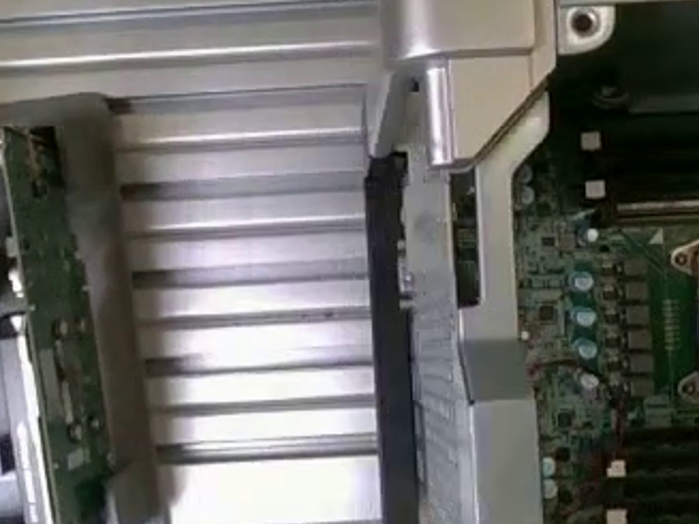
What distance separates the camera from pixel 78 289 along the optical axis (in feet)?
1.131

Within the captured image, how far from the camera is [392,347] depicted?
1.180ft

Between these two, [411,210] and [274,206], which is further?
[274,206]

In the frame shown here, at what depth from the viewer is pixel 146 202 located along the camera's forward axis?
0.386 meters

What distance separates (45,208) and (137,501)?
0.421ft

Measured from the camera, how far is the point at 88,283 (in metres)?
0.357

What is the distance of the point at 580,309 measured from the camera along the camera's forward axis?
0.366 m

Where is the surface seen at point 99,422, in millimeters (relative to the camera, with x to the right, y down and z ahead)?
(-104, 66, 341)

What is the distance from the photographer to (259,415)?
37.4 cm

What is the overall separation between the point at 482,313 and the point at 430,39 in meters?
0.074

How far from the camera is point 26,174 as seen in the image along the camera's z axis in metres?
0.313

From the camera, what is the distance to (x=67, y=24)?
0.394 m

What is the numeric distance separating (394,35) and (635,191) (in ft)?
0.593

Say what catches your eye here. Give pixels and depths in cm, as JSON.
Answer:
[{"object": "ram", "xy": [58, 345], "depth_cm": 31.4}]

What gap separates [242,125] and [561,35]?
0.191 meters

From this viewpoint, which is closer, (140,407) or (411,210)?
(411,210)

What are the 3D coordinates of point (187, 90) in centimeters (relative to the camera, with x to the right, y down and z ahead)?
(-7.4, -7.7, 39.0)

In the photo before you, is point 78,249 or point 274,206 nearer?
point 78,249
